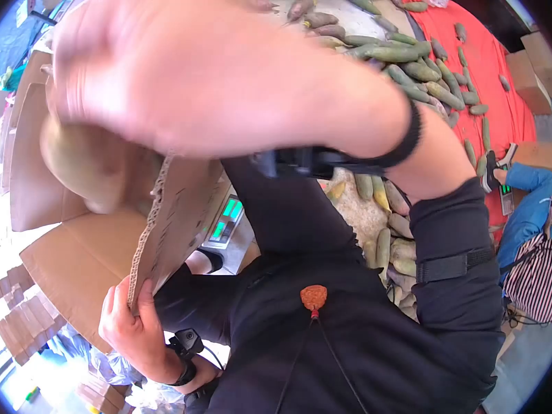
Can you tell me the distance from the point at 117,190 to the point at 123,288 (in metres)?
0.110

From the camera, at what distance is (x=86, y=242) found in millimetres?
307

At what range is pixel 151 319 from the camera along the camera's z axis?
176 mm

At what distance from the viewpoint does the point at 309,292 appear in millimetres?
260

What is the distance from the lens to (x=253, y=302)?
1.051 ft

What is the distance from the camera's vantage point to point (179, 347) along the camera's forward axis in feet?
0.804

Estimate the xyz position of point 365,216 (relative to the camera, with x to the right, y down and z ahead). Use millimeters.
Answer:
(338, 35, 748)

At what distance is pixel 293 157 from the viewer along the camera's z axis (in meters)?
0.137

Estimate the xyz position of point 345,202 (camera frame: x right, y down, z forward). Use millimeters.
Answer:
(246, -15, 732)

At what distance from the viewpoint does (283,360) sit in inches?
6.94

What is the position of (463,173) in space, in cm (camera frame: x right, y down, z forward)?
(15.5, -2.8, 12.1)

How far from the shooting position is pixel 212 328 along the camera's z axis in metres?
0.396

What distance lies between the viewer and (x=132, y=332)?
148 millimetres
